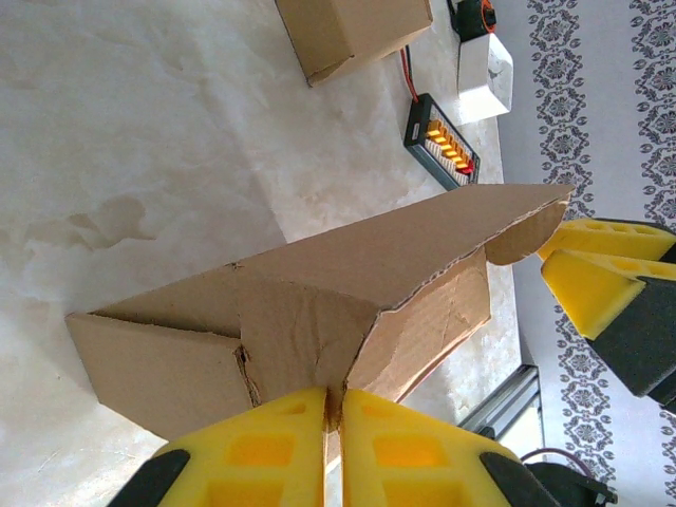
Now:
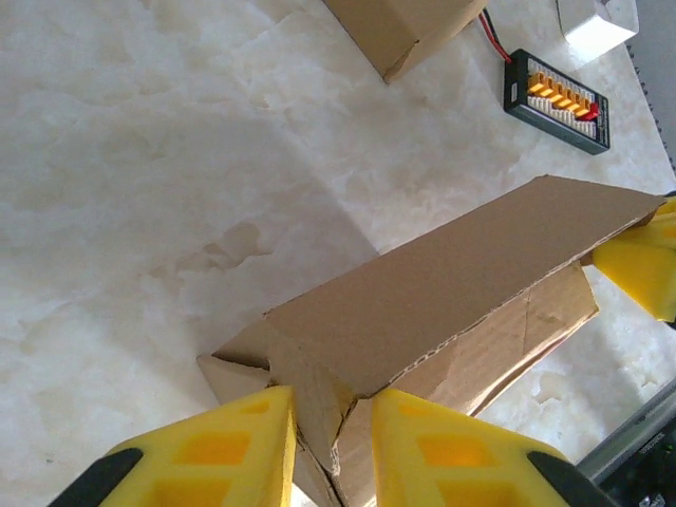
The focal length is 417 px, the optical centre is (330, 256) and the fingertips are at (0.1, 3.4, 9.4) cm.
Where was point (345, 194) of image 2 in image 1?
[248, 190]
